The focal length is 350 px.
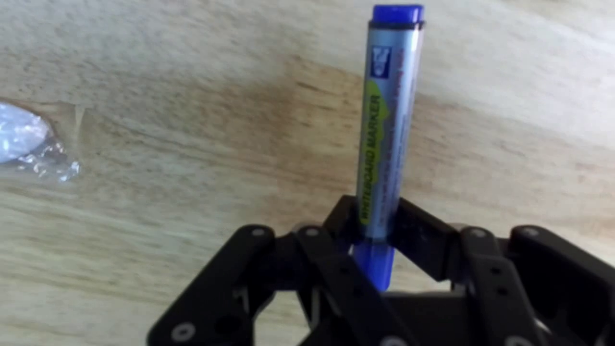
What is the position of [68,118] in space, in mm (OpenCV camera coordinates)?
(-117, -27, 172)

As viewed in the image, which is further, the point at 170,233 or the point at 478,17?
the point at 170,233

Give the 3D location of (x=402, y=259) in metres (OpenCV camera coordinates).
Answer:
(0.037, 0.034, 0.141)

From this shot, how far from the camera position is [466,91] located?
18.0cm

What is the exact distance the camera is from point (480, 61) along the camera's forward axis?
0.175 m

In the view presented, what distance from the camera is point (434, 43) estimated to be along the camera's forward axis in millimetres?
171

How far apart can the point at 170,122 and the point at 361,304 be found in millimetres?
136

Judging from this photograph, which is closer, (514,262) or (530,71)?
(514,262)

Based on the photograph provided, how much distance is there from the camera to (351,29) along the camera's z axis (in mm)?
167

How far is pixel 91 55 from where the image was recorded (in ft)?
0.534

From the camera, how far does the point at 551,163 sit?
19.7cm

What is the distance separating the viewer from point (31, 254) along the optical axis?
19.6 centimetres

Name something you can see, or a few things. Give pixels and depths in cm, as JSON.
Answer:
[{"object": "cap", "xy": [375, 266], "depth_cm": 9.8}, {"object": "blue marker", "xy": [387, 134], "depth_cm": 12.7}]

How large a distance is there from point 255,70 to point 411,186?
10.4 centimetres

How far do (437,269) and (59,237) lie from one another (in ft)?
0.647

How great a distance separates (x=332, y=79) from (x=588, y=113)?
0.140 meters

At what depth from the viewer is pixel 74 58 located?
0.163 metres

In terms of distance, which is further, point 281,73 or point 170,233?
point 170,233
